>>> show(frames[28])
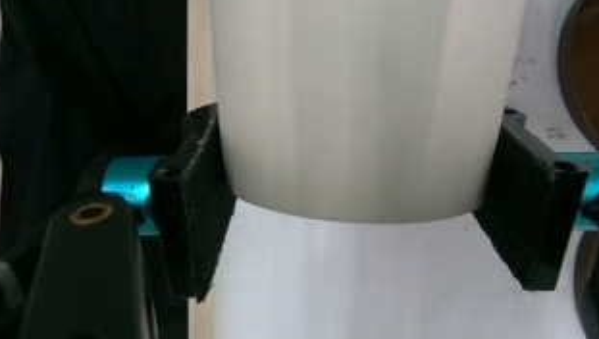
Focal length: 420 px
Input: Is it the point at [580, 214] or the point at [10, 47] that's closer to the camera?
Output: The point at [580, 214] sits closer.
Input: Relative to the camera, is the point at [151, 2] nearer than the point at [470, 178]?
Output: no
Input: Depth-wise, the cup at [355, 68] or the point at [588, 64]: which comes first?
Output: The cup at [355, 68] is the nearer one.
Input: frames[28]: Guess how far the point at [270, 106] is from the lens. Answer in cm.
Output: Around 6.2 cm.
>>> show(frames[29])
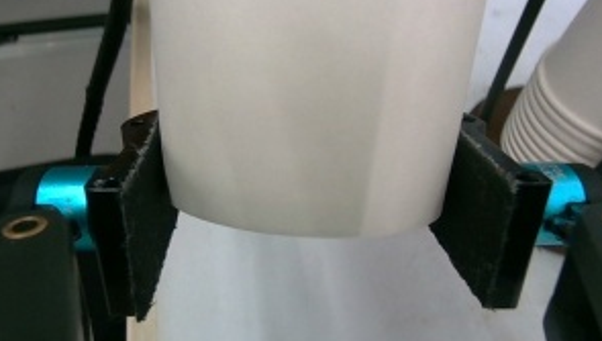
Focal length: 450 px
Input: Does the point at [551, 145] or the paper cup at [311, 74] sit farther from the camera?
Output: Farther: the point at [551, 145]
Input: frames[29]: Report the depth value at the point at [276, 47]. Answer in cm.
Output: The depth is 5.5 cm.
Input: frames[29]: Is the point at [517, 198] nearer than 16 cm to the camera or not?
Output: yes
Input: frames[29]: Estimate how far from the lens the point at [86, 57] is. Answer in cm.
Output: Close to 127.1 cm.
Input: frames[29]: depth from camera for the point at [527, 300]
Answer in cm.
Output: Depth: 20.2 cm.
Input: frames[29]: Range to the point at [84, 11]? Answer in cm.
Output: Somewhere near 142.1 cm.
